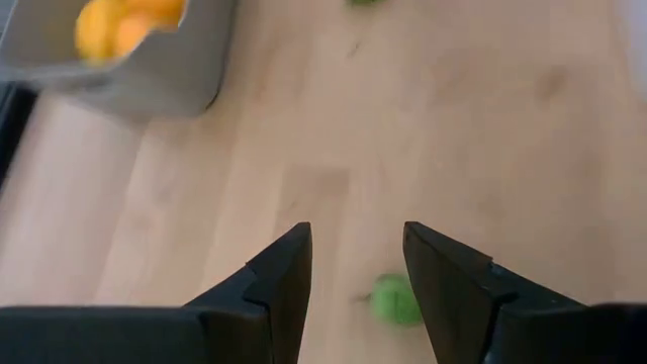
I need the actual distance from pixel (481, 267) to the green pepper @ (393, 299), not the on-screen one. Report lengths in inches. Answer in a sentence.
It's about 4.2 inches.
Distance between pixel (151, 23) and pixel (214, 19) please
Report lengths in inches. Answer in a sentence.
I'd say 1.8 inches.
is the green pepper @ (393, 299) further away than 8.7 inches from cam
no
